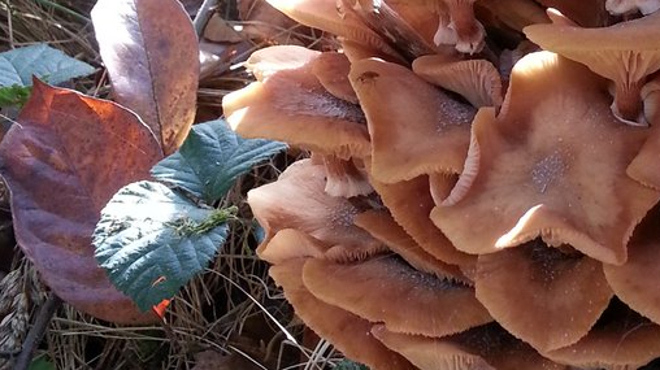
Report the depth value at the fallen leaf at pixel column 73, row 191.
(A) 45 cm (B) 82 cm
-> (A)
Distance, the dry brown leaf at pixel column 150, row 59 to the fallen leaf at pixel column 73, row 191?
(A) 3 cm (B) 5 cm (C) 8 cm
-> (B)
Would the fallen leaf at pixel column 73, row 191 make it through a 2 cm-wide passage?
(A) Yes (B) No
-> (B)
What's the distance from my viewpoint to the dry brown leaf at pixel column 150, row 59?
(A) 5 cm (B) 47 cm (C) 11 cm (D) 23 cm
-> (B)
